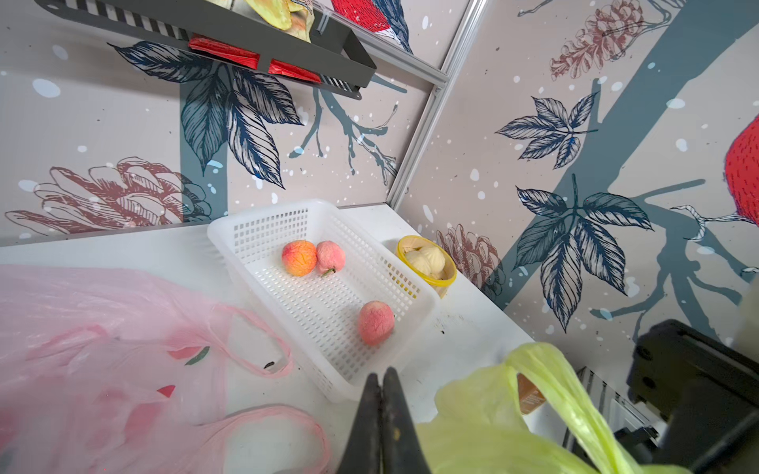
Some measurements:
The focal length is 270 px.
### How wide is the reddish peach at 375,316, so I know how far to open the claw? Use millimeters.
62 millimeters

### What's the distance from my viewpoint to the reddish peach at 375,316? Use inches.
17.8 inches

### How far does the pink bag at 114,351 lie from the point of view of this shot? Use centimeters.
32.6 centimeters

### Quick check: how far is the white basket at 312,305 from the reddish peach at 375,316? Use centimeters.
12.6 centimeters

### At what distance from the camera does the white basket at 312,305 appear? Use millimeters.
496 millimeters

